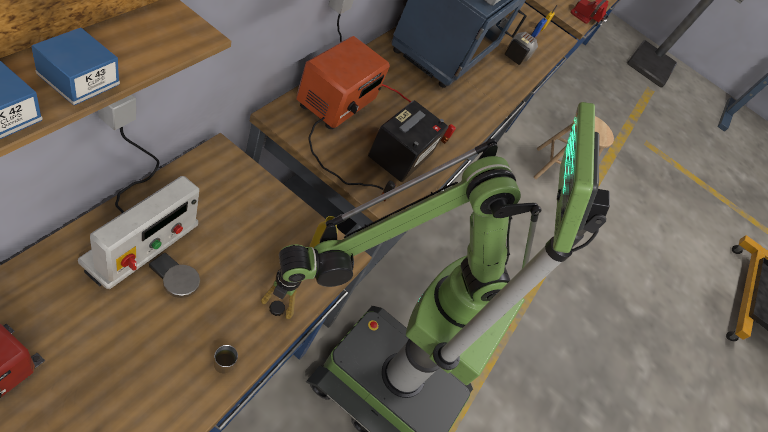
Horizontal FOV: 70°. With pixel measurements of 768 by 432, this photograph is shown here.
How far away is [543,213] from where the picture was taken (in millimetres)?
3625

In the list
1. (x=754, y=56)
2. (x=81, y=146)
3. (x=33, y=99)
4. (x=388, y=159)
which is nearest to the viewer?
(x=33, y=99)

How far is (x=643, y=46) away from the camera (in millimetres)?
5418

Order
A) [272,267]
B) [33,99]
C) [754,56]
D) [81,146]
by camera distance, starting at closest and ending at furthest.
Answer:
[33,99], [81,146], [272,267], [754,56]

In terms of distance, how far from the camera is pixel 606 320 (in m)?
3.268

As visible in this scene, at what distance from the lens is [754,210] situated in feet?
14.742

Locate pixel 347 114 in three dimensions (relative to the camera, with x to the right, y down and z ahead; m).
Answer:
(-0.140, -0.389, 2.109)

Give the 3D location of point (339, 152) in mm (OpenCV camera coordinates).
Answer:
(-168, -240, 2081)

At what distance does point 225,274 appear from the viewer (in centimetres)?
164.3

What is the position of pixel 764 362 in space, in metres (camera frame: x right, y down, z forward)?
(2.424, 0.933, 3.509)

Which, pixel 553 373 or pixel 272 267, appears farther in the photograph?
pixel 553 373

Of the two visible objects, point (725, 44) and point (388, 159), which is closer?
point (388, 159)

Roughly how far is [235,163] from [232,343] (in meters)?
0.650

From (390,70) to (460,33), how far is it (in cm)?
35.4

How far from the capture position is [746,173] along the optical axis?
479.1 cm

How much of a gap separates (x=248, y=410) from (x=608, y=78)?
13.846ft

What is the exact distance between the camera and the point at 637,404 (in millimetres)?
2992

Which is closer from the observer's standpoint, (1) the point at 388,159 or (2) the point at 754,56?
(1) the point at 388,159

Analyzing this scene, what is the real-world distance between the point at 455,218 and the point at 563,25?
52.55 inches

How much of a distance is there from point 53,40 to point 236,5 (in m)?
0.678

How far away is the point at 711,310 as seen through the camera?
11.894 feet

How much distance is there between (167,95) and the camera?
5.273 feet

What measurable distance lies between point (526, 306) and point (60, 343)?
7.833ft
